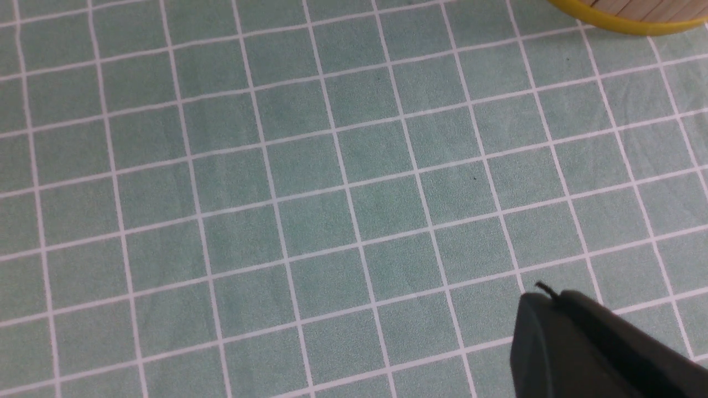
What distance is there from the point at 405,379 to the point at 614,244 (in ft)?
0.547

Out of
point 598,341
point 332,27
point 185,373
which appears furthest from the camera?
point 332,27

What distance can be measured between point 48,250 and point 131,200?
0.187 feet

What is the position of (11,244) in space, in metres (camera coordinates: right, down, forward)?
(-0.213, 0.024, 0.309)

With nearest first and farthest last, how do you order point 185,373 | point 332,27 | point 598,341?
point 598,341 → point 185,373 → point 332,27

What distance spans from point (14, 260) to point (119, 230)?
0.063 meters

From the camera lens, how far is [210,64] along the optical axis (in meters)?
0.340

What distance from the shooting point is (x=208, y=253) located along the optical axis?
316mm

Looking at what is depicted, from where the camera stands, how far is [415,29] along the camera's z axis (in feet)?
1.167

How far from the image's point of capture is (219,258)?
1.035 ft

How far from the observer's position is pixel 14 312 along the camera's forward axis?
30.1 centimetres

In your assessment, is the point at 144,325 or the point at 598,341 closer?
the point at 598,341

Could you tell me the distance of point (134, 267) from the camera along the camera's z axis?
31.1cm

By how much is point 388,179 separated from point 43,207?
21.9cm

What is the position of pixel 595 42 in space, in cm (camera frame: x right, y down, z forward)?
(17.5, -12.0, 36.9)

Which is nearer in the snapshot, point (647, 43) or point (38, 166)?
point (38, 166)

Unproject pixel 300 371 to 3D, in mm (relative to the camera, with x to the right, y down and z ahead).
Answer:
(-35, 101, 306)

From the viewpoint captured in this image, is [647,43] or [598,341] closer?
[598,341]

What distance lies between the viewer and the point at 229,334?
12.09 inches

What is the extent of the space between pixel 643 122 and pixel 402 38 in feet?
0.600

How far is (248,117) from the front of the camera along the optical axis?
1.099ft

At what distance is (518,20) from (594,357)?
32.5 centimetres

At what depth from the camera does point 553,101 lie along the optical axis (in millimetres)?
357
